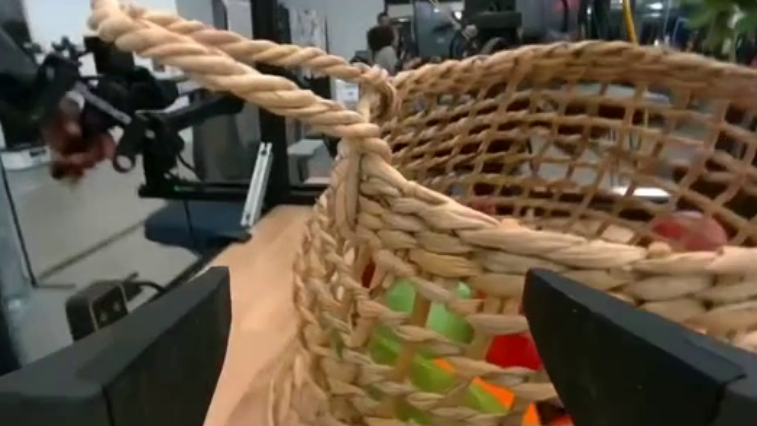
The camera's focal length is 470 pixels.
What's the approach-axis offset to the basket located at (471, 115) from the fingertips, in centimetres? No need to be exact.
27
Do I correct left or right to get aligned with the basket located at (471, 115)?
right
